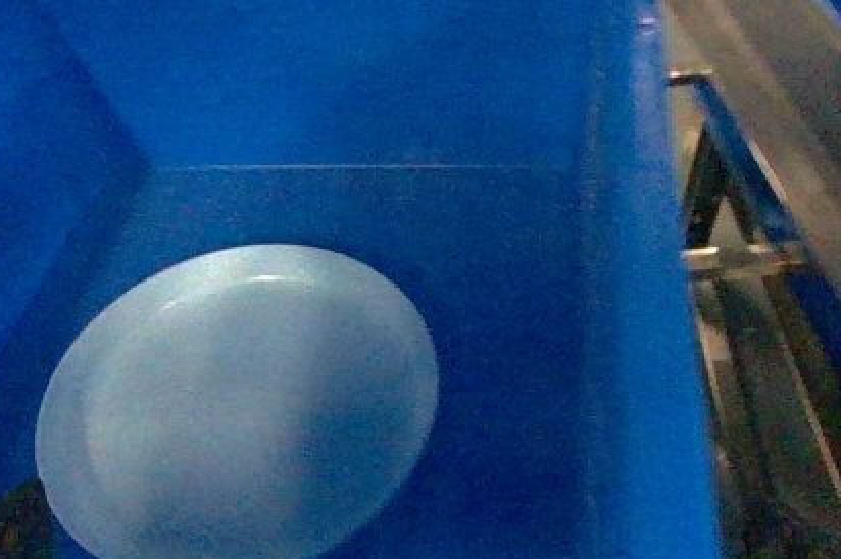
the tray approach-axis distance ahead of gripper = 24.5 centimeters
the tray lateral offset from jaws = left by 5.1 centimeters
